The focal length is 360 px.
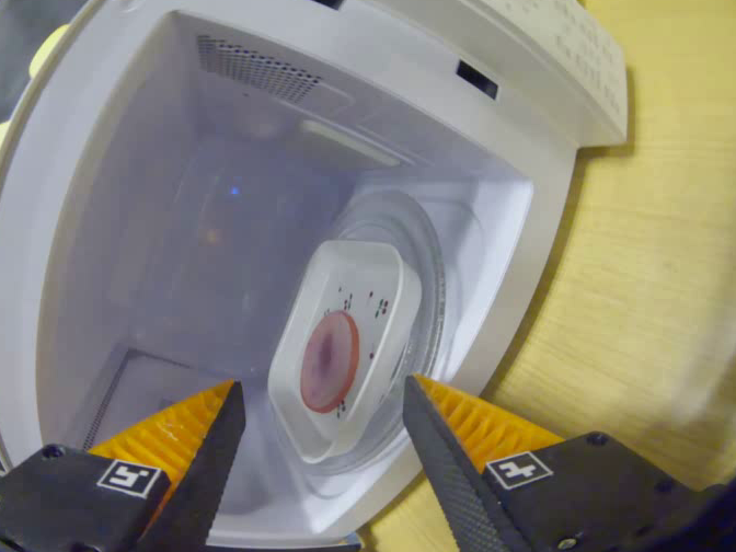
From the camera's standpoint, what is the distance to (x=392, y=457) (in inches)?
6.79

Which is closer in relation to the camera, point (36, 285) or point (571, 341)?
point (36, 285)

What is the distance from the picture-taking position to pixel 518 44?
3.91 inches

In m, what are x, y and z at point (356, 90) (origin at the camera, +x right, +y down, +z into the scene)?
(-0.002, -0.082, 0.120)

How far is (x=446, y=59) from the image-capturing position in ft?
0.382

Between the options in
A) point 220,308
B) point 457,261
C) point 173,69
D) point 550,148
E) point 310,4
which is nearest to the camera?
point 310,4

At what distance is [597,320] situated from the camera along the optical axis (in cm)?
14.8

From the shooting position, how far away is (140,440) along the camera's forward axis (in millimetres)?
78

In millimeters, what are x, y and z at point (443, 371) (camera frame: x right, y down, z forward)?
(41, 57, 175)

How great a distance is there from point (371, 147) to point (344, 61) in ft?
0.318

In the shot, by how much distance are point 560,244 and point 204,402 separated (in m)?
0.200

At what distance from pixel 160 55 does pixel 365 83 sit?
81mm

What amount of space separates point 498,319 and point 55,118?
8.32 inches

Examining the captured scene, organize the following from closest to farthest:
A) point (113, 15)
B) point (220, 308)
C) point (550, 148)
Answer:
point (113, 15)
point (550, 148)
point (220, 308)

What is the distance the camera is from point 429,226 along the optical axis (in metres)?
0.223

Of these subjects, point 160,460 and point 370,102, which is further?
point 370,102

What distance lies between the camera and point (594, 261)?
6.25 inches

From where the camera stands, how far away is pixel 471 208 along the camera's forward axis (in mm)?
193

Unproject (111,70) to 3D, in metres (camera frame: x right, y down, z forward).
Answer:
(-0.079, -0.073, 0.069)

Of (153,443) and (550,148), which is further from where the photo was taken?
(550,148)

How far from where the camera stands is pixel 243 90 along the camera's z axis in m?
0.149

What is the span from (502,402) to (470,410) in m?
0.078

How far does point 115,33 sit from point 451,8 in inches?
4.75
